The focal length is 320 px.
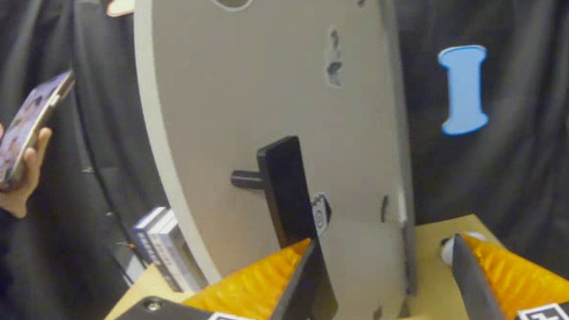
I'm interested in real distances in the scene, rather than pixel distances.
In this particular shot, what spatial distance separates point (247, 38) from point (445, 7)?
0.866 meters

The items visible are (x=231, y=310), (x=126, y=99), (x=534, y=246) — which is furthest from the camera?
(x=534, y=246)

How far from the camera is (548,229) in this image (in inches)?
34.32

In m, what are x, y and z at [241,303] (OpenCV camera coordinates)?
(-0.019, 0.059, 0.105)

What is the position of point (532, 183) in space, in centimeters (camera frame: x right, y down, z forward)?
(82.2, 12.3, 84.5)

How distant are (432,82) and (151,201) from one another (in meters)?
0.852

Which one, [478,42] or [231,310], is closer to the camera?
[231,310]

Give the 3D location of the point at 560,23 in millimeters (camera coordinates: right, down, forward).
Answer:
(824, -475, 617)

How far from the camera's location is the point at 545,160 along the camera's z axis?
0.796 metres

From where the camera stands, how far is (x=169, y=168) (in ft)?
0.411

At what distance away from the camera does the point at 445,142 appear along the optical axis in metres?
0.890

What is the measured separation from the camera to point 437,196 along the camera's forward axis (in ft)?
3.160

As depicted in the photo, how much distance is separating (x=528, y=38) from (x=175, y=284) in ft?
4.020

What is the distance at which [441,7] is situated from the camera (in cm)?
73.9

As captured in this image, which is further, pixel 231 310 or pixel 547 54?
pixel 547 54

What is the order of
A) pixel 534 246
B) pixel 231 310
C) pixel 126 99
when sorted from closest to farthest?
pixel 231 310
pixel 126 99
pixel 534 246

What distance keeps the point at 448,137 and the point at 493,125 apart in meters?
0.157

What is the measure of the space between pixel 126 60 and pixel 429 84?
81.4 cm

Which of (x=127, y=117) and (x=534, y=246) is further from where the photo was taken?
(x=534, y=246)

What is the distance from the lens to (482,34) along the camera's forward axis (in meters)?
0.738

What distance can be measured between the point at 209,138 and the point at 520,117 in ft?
3.237

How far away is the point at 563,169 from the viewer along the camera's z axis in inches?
29.83

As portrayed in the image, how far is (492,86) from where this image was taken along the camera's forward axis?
31.23 inches
